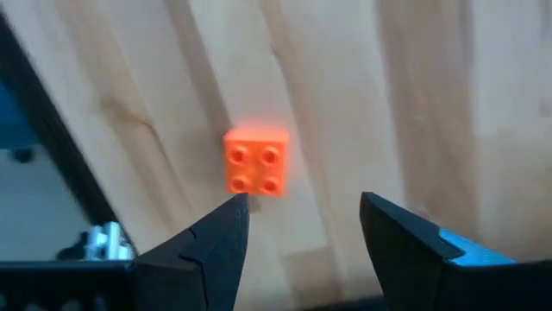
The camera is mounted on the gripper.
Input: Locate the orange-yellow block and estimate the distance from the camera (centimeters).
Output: (257, 161), 14.8 cm
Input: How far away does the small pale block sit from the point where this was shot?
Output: The camera can't see the small pale block from here.
